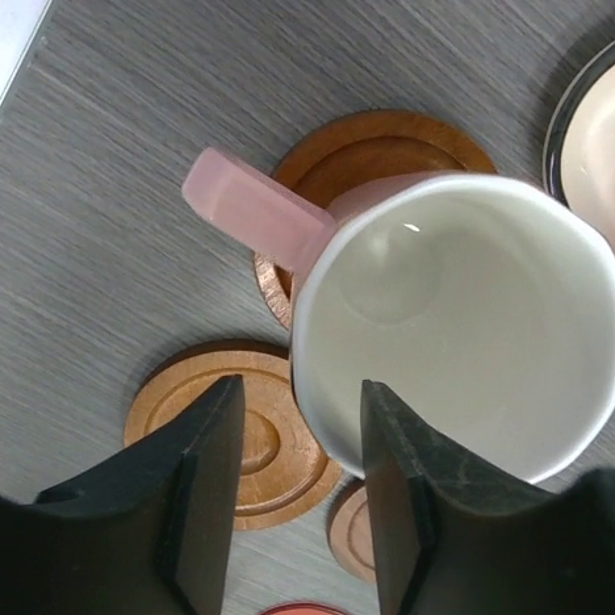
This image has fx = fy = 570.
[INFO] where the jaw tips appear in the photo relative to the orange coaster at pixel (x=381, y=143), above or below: below
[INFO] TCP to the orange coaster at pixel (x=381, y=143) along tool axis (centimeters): 11.0
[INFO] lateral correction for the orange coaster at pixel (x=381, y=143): right
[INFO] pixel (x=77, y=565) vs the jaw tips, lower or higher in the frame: lower
